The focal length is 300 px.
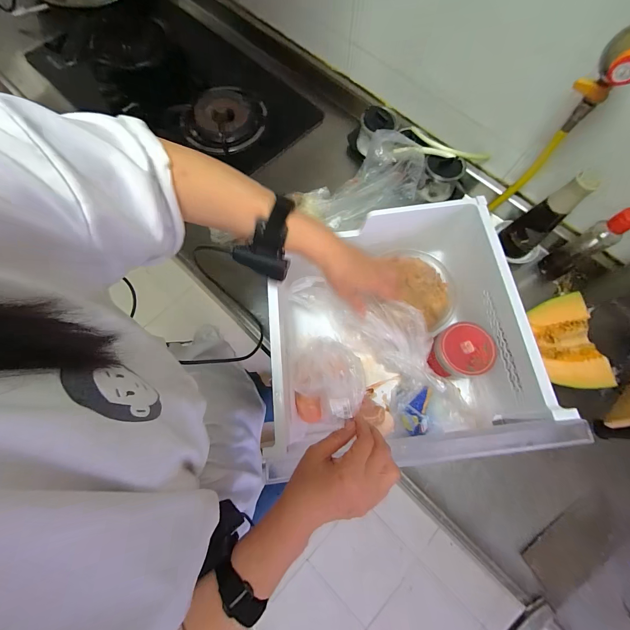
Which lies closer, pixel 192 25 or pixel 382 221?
pixel 382 221

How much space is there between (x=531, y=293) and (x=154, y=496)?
0.794 metres

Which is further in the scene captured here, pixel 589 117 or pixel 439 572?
pixel 439 572

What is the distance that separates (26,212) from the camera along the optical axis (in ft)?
0.595

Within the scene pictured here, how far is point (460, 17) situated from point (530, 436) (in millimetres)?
768

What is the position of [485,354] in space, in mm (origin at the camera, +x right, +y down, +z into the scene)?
(261, 61, 453)

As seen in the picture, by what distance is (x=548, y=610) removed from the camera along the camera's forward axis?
451mm

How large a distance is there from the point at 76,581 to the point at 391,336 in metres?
0.430

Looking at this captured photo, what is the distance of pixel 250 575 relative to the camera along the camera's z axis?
0.286 metres

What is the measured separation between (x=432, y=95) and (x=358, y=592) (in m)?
1.754

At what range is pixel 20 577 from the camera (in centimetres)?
13.8

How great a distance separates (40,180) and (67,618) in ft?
0.801

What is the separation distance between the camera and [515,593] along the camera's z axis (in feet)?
1.516

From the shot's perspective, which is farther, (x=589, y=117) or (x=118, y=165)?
(x=589, y=117)

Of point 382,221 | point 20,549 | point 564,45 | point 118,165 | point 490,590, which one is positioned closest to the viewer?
point 20,549

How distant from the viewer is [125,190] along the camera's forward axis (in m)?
0.247

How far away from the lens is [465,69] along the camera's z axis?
2.127ft

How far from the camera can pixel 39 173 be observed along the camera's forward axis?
0.186 meters

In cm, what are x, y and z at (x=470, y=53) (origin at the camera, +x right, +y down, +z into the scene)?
(32.8, -55.2, 62.2)

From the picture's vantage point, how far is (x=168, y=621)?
191mm

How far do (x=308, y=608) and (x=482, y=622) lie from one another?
0.668 m

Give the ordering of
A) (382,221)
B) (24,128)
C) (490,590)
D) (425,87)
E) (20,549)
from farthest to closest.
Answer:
(490,590)
(425,87)
(382,221)
(24,128)
(20,549)

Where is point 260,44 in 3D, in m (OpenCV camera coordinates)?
(-0.152, -0.754, 0.825)
